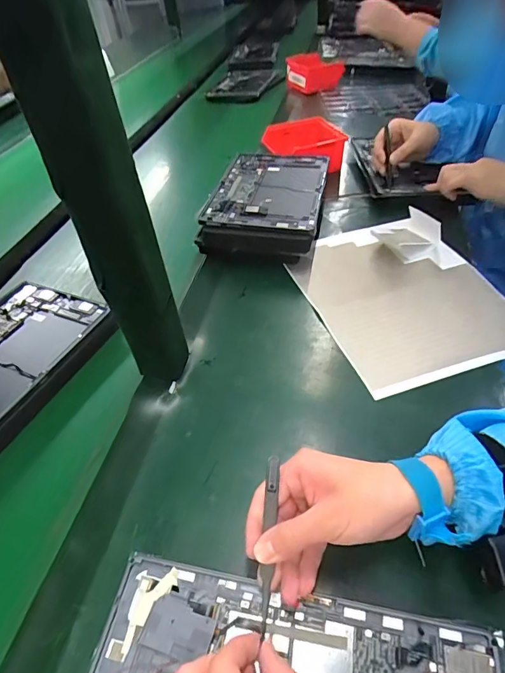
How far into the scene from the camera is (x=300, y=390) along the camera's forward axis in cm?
44.7

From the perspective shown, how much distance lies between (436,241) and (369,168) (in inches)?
7.71

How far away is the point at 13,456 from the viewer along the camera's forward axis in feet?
1.46

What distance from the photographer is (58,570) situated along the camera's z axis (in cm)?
32.7

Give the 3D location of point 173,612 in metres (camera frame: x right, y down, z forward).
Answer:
(-0.054, 0.190, 0.282)

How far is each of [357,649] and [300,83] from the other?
1.22 metres

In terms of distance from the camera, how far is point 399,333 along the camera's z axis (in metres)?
0.61

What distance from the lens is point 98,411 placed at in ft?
1.53

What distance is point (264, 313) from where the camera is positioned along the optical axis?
0.52m

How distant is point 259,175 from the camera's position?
68.4 cm

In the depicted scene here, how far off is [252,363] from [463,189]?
1.482ft

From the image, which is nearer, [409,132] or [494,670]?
[494,670]

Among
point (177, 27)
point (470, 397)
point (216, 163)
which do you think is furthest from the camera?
point (177, 27)

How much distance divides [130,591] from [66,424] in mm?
221

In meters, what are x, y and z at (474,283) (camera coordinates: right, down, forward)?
(0.304, -0.073, 0.562)

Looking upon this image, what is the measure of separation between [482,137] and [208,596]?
37.21 inches

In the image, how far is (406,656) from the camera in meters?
0.26

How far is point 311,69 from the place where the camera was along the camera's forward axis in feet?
3.57

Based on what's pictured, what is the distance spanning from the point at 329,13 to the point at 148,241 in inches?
55.95

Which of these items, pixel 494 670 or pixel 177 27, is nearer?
pixel 494 670

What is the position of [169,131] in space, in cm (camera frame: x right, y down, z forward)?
(-25.1, -62.1, 124.0)

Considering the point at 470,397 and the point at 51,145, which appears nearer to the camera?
the point at 51,145

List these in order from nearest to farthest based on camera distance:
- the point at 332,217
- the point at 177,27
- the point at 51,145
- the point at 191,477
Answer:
the point at 51,145, the point at 191,477, the point at 332,217, the point at 177,27
